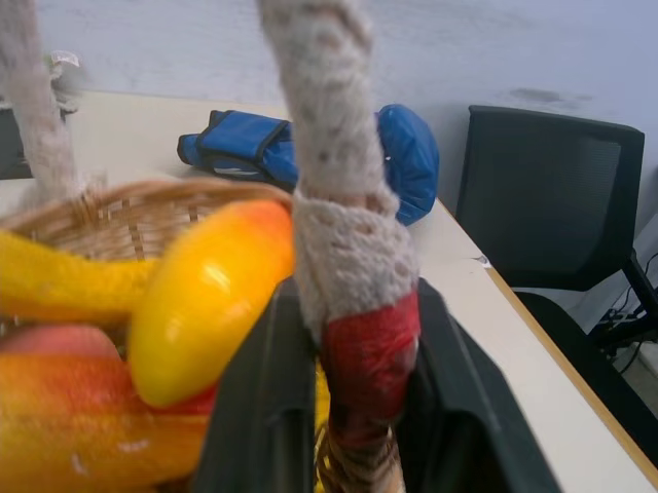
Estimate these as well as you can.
[request] Could you check if the handle seen at column 339, row 153 is closer to the camera than 2.9 centimeters? Return JSON.
[reply] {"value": false}
[request] Could you check if the surface at column 107, row 368 is closer to the camera than 11 centimeters? Return JSON.
[reply] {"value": false}
[request] Could you check if the surface at column 602, row 180 is closer to the camera than 200 centimeters? Return JSON.
[reply] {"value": true}
[request] Could you check if the surface at column 477, row 98 is closer to the camera than 30 centimeters? Return JSON.
[reply] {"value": false}
